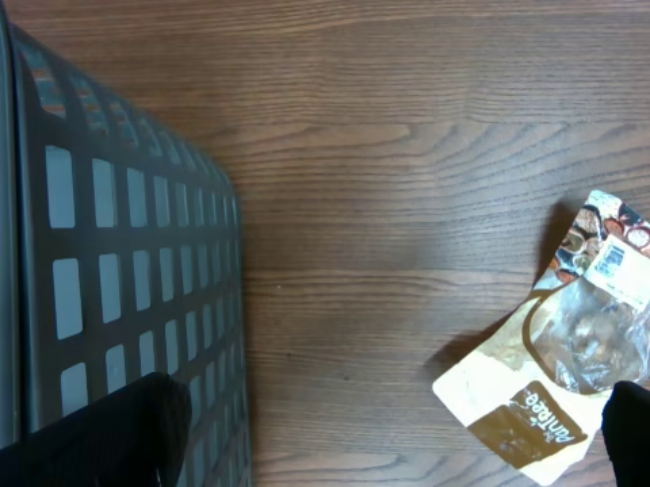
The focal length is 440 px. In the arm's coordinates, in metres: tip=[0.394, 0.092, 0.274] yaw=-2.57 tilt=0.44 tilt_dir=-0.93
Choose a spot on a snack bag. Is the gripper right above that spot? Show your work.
Snack bag: at (623, 295)
Where the gripper would land: (401, 277)
Offset right in the picture ≈ 0.166 m
Offset up in the picture ≈ -0.007 m
Picture right, in the arm's axes = (cos(yaw), sin(yaw)) = (cos(-2.57), sin(-2.57)) = (-0.841, -0.541)
Picture up, in the arm's axes = (-sin(yaw), cos(yaw)) = (0.541, -0.841)
Move = offset right · picture right + offset up · picture up = 0.166 · (-0.841, -0.541) + (-0.007) · (0.541, -0.841) = (-0.143, -0.084) m
Target = tip + move = (0.394, 0.092) + (-0.143, -0.084) = (0.251, 0.008) m
Distance to move = √((-0.143)² + (-0.084)²) = 0.166 m
Lined up (within 0.02 m)? 0.166 ≥ 0.02, so no
